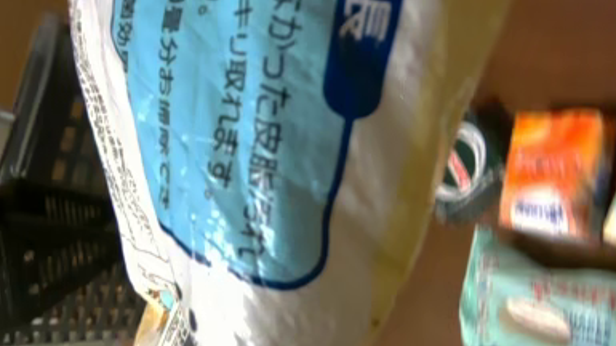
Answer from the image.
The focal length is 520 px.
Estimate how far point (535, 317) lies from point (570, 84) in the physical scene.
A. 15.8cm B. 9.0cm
A. 15.8cm
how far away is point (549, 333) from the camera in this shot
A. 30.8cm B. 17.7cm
A. 30.8cm
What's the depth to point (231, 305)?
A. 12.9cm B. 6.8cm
B. 6.8cm
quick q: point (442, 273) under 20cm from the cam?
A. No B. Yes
A. No
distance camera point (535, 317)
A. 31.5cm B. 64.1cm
A. 31.5cm
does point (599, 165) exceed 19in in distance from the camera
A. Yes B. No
B. No
